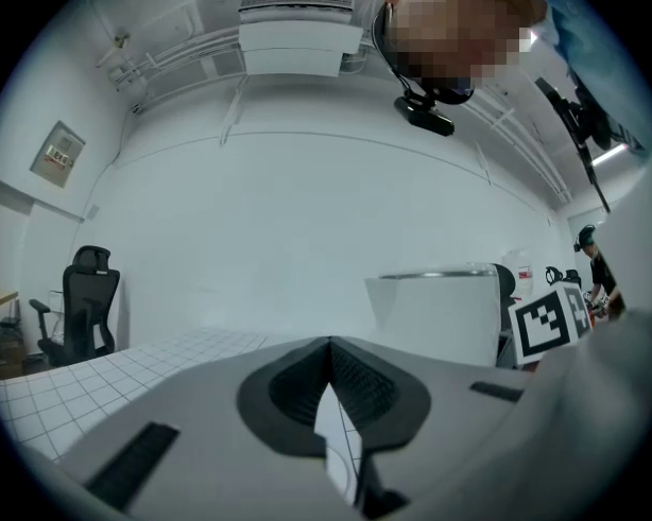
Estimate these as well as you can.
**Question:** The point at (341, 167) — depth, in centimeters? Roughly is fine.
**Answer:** 94 centimeters.

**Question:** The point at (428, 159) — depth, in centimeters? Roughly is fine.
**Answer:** 104 centimeters.

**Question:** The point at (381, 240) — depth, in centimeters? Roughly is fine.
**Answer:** 90 centimeters.

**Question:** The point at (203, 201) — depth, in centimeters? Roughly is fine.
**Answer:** 84 centimeters.

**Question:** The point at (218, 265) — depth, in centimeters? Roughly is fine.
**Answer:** 80 centimeters.

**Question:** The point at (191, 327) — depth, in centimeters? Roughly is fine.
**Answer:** 74 centimeters.

